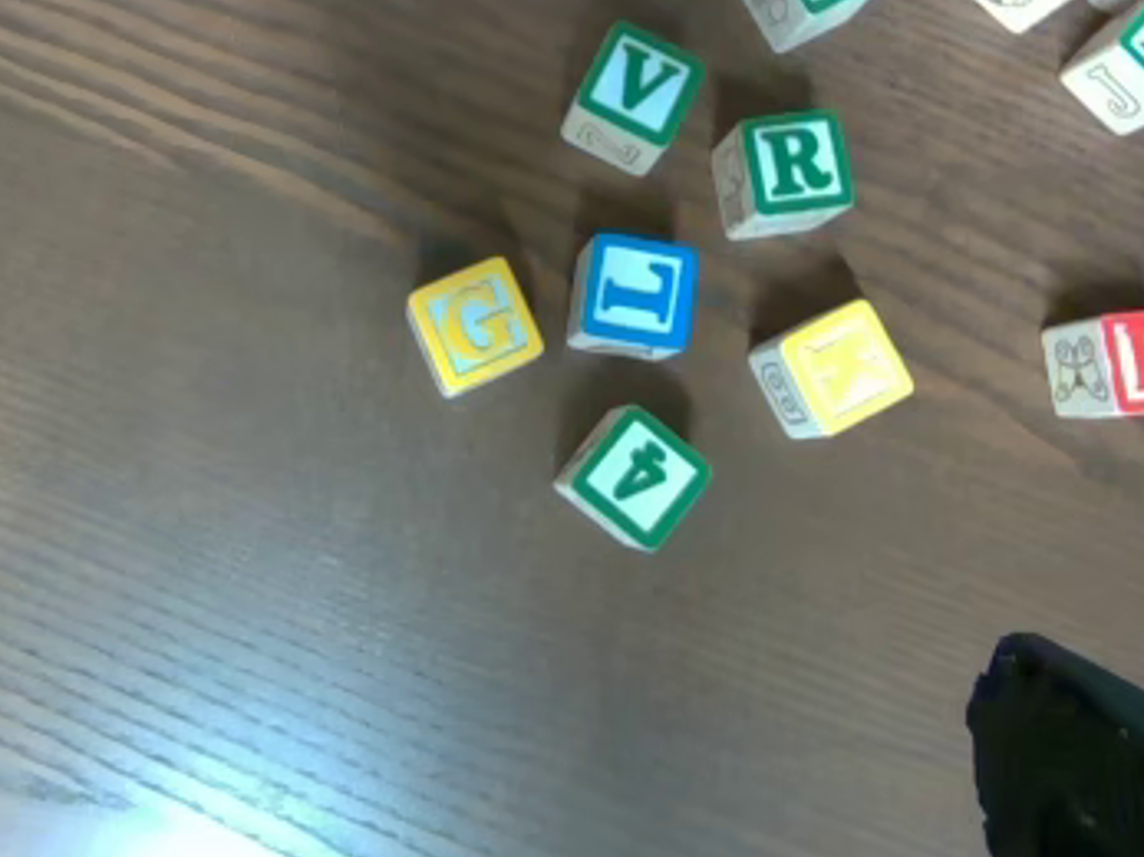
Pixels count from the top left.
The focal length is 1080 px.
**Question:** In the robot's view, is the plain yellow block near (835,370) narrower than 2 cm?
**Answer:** nope

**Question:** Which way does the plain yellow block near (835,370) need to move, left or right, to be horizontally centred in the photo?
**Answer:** left

